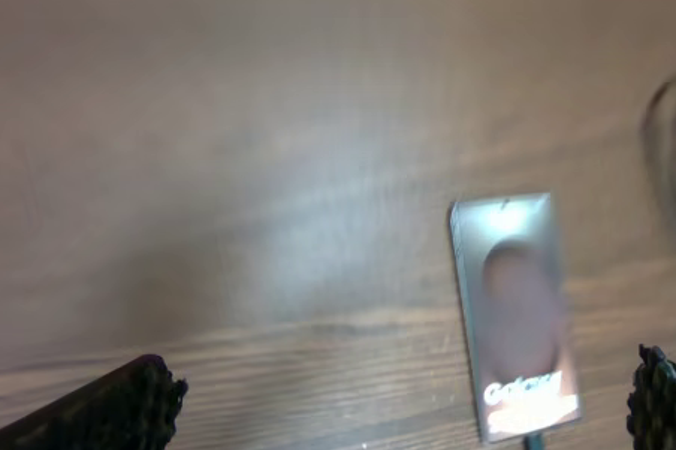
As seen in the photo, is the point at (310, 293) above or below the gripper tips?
above
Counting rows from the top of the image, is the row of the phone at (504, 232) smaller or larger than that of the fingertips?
smaller
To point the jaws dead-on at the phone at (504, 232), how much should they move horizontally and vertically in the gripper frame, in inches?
2.7 right and 3.7 down
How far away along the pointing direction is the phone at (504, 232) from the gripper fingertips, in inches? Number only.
9.1
